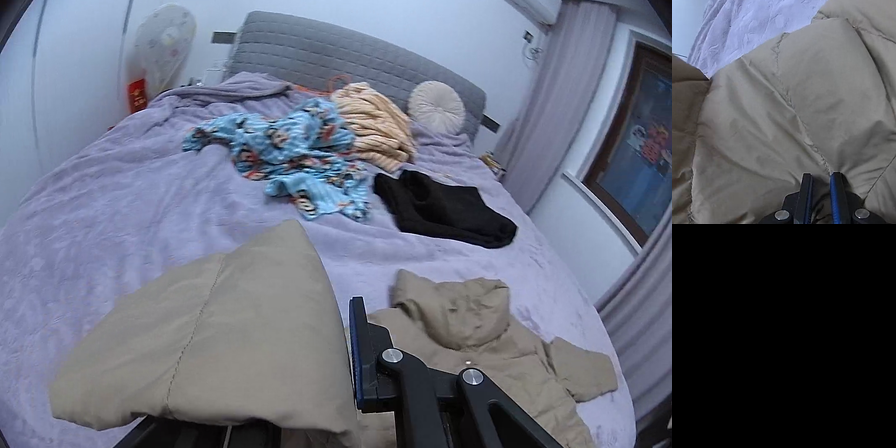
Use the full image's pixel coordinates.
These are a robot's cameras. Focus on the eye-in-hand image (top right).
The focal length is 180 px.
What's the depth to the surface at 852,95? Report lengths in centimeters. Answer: The depth is 7.8 centimeters.
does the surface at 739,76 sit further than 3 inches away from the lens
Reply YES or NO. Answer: YES.
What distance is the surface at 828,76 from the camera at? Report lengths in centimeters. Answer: About 8.9 centimeters from the camera.
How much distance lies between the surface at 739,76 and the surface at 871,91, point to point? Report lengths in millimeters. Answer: Roughly 117 millimeters in a straight line.
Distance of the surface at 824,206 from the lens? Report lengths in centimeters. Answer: It's roughly 9.4 centimeters from the lens.
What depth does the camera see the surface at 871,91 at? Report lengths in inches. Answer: Roughly 2.8 inches.
